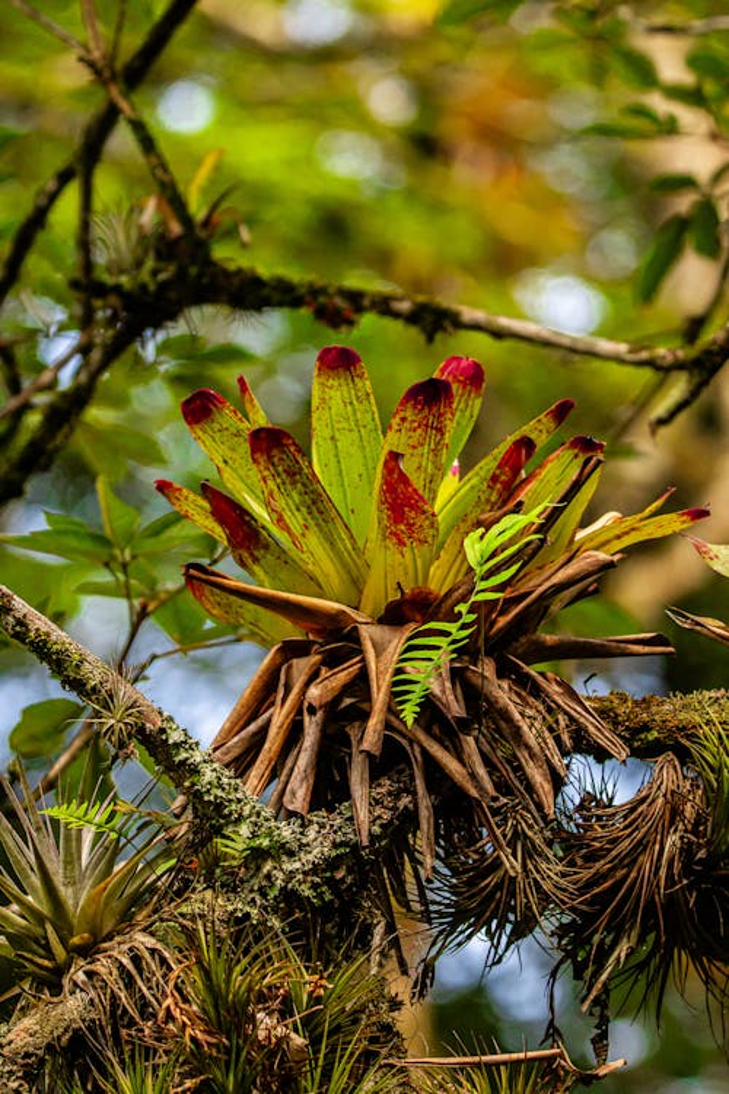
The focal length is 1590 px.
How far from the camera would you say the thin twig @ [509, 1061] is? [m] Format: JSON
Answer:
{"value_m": 1.14}
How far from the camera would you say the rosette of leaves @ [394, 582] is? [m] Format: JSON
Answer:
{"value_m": 1.33}
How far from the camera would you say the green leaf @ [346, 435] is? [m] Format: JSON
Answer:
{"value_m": 1.39}
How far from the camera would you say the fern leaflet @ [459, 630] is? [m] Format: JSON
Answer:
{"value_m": 1.25}
